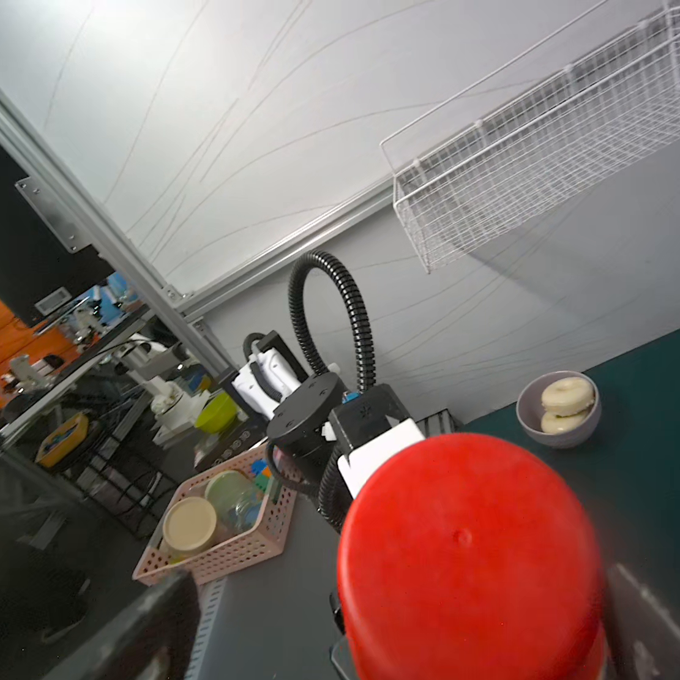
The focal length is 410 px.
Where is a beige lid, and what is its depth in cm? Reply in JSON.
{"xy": [191, 518], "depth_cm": 69.9}
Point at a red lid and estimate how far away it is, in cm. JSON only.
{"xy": [468, 572], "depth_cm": 9.8}
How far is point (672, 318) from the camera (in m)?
0.700
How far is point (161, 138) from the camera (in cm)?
54.6
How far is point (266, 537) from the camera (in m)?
0.691
